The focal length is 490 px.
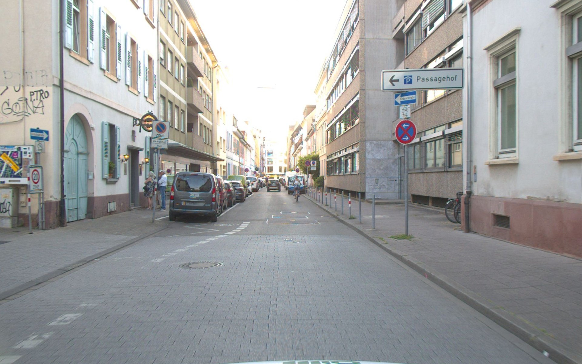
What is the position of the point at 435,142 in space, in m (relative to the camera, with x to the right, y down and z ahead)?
(6.33, -1.59, 22.27)

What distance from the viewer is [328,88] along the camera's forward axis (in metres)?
49.9

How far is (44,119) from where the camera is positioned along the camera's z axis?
13.8 meters

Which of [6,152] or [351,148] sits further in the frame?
[351,148]

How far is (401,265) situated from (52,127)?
1054 centimetres

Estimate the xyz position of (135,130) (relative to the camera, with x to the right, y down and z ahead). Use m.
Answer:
(-7.13, -2.07, 21.80)

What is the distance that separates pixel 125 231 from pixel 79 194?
2.92 meters

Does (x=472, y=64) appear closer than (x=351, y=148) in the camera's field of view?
Yes

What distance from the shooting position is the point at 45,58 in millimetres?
13879

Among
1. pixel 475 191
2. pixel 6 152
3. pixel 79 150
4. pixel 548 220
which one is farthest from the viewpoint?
pixel 79 150

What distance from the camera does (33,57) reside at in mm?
13874

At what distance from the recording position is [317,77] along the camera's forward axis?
64.0 metres

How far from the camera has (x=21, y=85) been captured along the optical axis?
45.2 ft

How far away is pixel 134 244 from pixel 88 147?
235 inches

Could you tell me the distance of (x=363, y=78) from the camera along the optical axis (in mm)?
30781

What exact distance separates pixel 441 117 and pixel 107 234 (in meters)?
14.5

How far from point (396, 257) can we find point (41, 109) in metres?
10.6

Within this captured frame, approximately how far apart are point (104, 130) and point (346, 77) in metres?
23.2

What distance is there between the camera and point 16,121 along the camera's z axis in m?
13.8

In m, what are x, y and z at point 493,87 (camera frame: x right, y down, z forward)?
(4.78, -2.10, 11.83)

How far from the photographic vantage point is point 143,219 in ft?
58.5

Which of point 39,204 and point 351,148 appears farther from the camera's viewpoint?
point 351,148

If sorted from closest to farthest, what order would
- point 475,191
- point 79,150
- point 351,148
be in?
point 475,191 < point 79,150 < point 351,148
